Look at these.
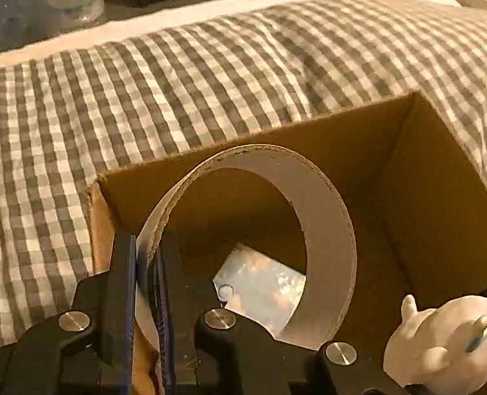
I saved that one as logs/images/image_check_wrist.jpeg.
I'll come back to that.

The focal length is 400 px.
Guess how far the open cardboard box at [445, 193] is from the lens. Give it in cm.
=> 20.5
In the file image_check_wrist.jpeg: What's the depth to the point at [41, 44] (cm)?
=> 48.3
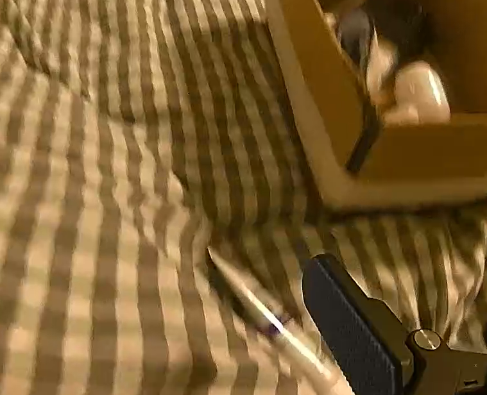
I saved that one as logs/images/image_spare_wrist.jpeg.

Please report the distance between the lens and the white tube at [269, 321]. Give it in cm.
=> 19.6
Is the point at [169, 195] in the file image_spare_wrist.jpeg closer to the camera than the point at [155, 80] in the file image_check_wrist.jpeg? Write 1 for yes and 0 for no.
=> 1
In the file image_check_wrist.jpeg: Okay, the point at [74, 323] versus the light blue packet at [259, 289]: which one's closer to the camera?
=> point at [74, 323]
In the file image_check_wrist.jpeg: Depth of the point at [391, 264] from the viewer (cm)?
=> 26.8
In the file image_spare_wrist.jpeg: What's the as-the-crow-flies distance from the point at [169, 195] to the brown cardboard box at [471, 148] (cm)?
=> 18.5
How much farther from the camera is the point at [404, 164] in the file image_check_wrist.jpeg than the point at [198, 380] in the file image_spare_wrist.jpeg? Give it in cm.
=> 9.4
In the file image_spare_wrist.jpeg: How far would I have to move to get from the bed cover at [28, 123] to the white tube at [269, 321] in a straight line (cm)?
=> 17.2
